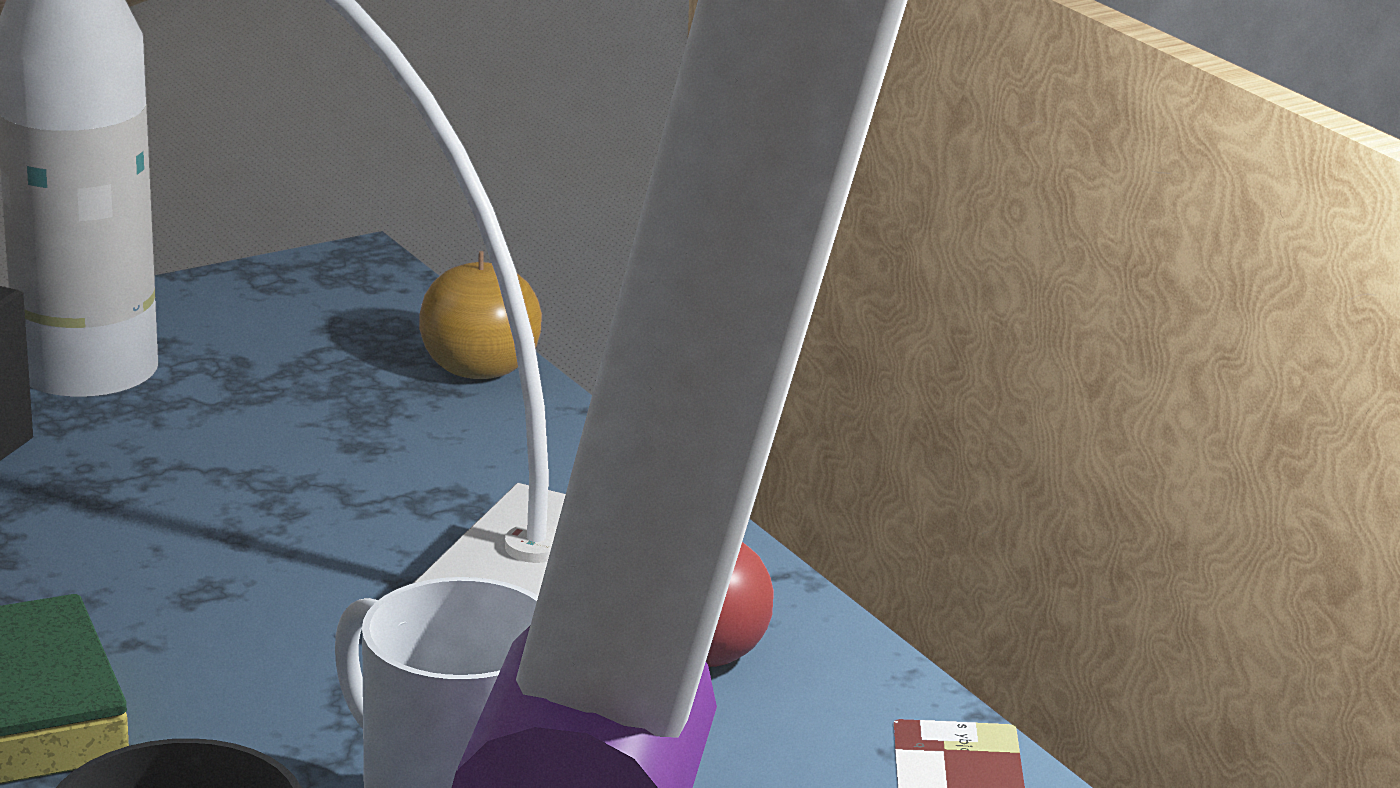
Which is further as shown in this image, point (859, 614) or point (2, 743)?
point (859, 614)

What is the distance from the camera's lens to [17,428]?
4.714 ft

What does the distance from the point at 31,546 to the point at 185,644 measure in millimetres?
121

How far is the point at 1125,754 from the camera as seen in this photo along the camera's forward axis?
155.7 cm

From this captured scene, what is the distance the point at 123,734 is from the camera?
118.9 centimetres

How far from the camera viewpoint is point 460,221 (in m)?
3.890

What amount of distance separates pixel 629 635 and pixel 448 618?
0.260m

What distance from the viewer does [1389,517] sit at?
1.341 m

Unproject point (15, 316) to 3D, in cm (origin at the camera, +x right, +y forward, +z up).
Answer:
(-34.1, 141.4, 3.9)

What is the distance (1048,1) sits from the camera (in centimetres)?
148.0

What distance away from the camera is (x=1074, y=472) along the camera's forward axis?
1544 mm

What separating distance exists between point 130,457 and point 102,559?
10.4cm

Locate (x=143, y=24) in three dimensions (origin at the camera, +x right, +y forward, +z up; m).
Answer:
(-0.894, 4.559, 0.594)

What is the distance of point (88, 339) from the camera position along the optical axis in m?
1.487

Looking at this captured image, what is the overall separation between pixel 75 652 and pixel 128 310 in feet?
1.043

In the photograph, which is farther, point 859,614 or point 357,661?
point 859,614

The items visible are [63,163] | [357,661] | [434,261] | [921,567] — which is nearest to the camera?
[357,661]
